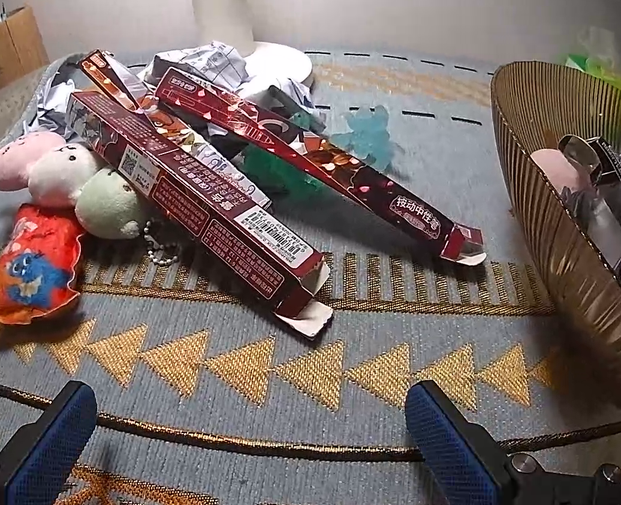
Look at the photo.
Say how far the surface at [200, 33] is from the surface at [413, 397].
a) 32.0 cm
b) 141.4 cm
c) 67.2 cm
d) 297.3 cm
a)
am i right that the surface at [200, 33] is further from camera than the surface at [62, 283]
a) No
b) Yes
b)
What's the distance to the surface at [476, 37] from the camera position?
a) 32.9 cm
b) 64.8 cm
a)
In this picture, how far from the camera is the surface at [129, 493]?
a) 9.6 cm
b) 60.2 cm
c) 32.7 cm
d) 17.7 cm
a)
